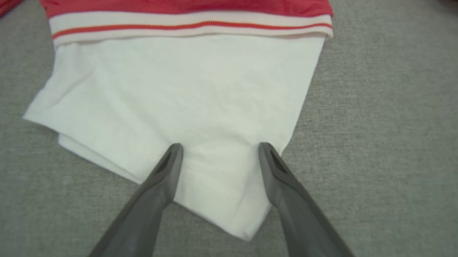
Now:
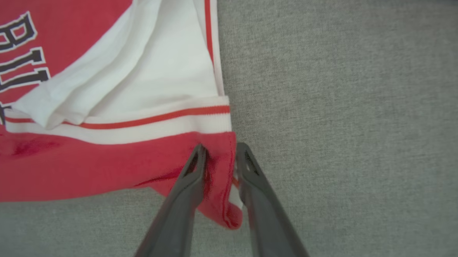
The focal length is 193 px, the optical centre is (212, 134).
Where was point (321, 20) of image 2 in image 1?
[411, 18]
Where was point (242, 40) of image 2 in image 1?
[350, 17]
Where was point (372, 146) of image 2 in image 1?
out of view
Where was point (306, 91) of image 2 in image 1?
[418, 64]
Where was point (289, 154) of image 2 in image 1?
[420, 120]
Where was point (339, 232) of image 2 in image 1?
out of view
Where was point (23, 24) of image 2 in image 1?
out of view
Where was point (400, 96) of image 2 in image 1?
out of view
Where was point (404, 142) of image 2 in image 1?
out of view
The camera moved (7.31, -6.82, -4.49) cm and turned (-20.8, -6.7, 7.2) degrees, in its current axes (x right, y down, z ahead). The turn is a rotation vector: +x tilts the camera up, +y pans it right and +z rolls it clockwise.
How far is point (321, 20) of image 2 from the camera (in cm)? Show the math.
Same point in image 1: (411, 18)
Lens distortion: too large to triangulate
Estimated depth ~ 11.6 cm
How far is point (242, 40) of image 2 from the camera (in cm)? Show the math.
Same point in image 1: (350, 17)
Lens distortion: too large to triangulate
Estimated depth ~ 12.2 cm
